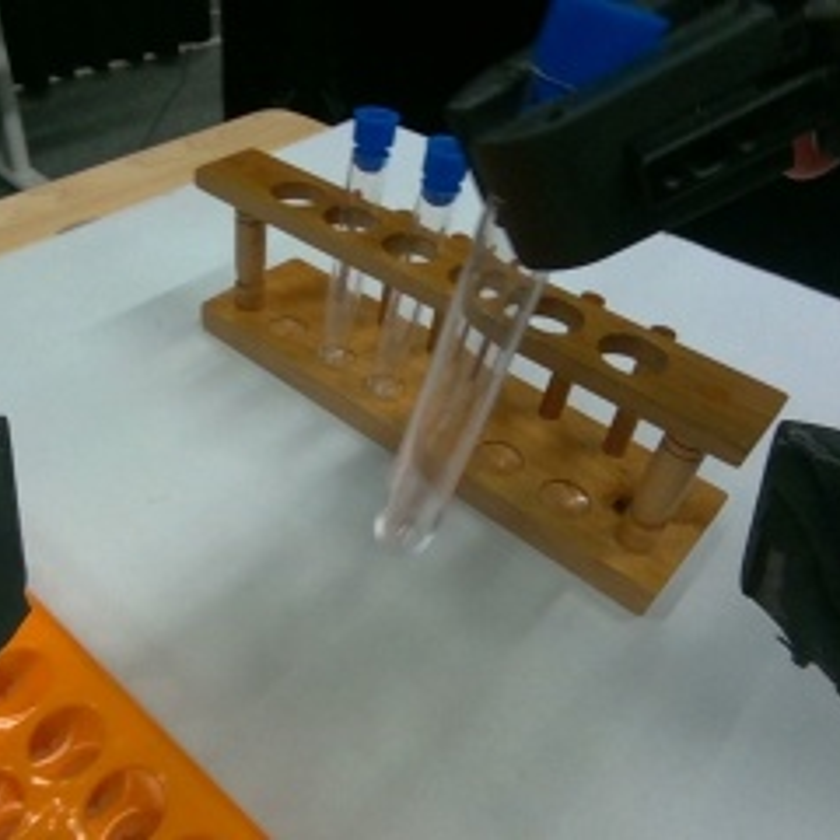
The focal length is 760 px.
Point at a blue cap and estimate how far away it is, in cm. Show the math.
Pixel: (596, 33)
Opposite edges: (533, 50), (649, 50)
Size in the image = 649 - 533 = 116 px
Actual size ≈ 1.6 cm
Distance from the camera = focal length * actual size / size in the image = 760 * 1.6 / 116 = 10.5 cm
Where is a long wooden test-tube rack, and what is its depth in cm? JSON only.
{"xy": [607, 502], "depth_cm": 29.3}
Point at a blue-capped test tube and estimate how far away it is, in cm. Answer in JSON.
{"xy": [376, 120], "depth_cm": 27.6}
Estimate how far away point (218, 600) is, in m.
0.27
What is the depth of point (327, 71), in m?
1.36
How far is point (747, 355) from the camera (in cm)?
39.2
